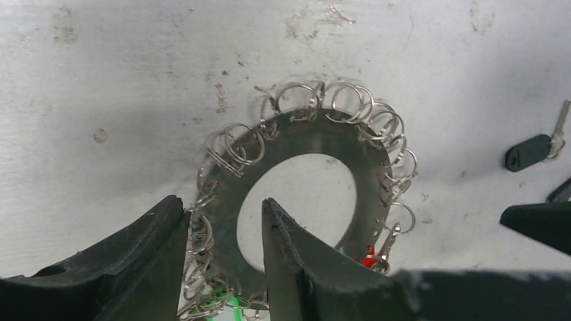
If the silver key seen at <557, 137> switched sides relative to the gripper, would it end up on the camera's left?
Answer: yes
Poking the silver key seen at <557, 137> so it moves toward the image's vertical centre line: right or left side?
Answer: right
